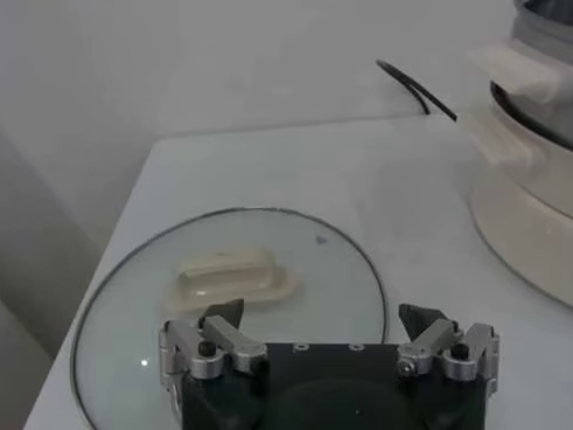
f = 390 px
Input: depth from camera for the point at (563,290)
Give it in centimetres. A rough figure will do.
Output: 33
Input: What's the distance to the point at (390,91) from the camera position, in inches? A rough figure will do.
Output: 24
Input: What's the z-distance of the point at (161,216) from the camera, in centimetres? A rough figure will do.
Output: 47
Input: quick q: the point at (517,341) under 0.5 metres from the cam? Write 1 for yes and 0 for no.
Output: 1
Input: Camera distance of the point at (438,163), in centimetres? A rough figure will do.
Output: 52
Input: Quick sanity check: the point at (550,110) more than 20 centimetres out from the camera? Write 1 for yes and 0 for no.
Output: 1
